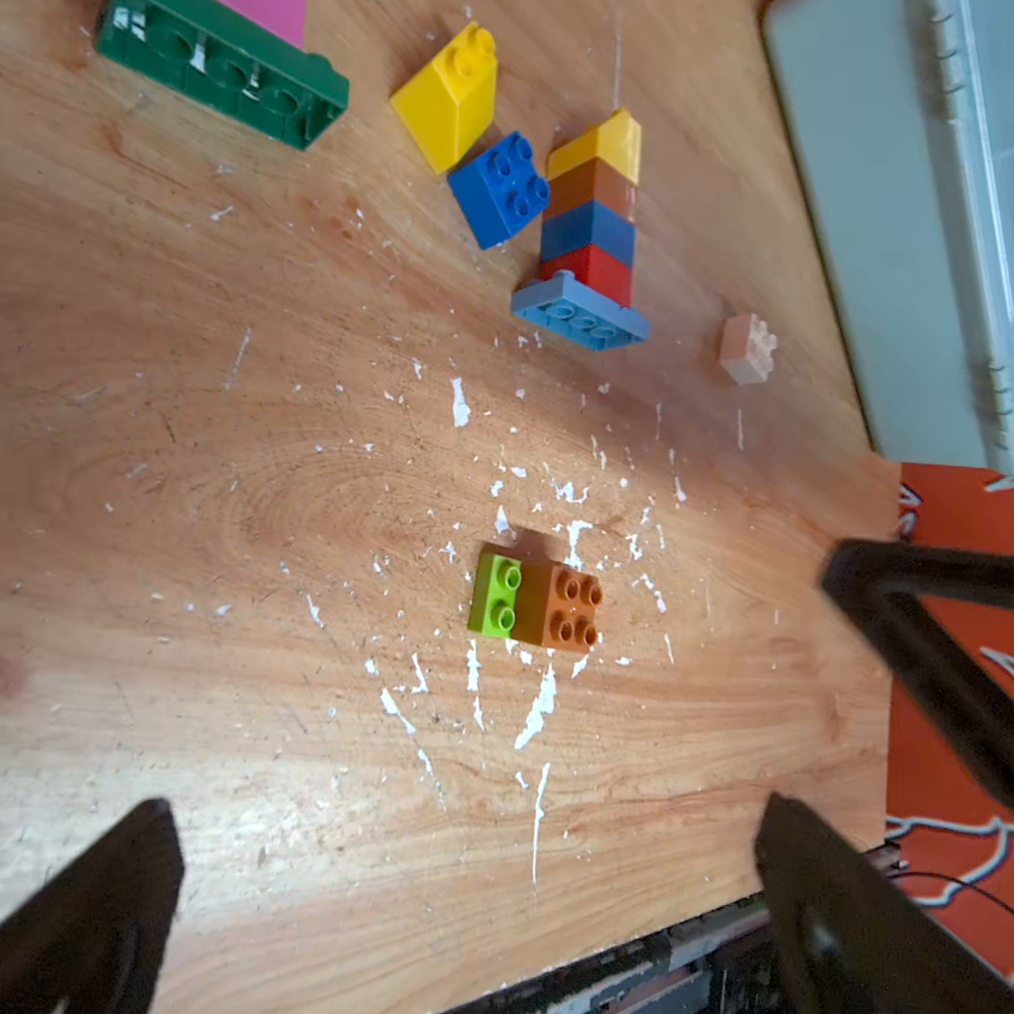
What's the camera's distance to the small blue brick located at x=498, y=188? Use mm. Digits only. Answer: 246
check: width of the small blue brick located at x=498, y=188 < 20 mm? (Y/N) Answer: N
